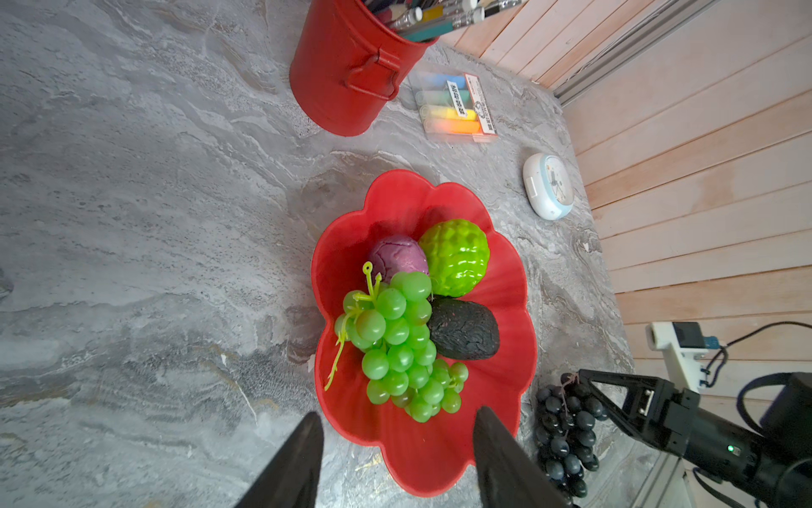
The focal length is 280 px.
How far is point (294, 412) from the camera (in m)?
0.216
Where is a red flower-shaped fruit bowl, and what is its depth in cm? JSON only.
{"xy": [426, 452], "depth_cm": 23.4}
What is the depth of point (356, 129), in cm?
29.1
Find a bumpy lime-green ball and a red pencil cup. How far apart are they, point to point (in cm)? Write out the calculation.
Bumpy lime-green ball: pixel (452, 242), depth ≈ 25.3 cm
Red pencil cup: pixel (353, 60), depth ≈ 21.5 cm
Offset across the image ≈ 15.0 cm
Depth offset = 25.3 - 21.5 = 3.8 cm
Total distance = sqrt(offset across the image^2 + depth offset^2) = sqrt(15.0^2 + 3.8^2) = 15.5 cm
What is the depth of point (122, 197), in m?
0.188
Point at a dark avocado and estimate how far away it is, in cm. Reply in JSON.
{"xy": [463, 329], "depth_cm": 25.7}
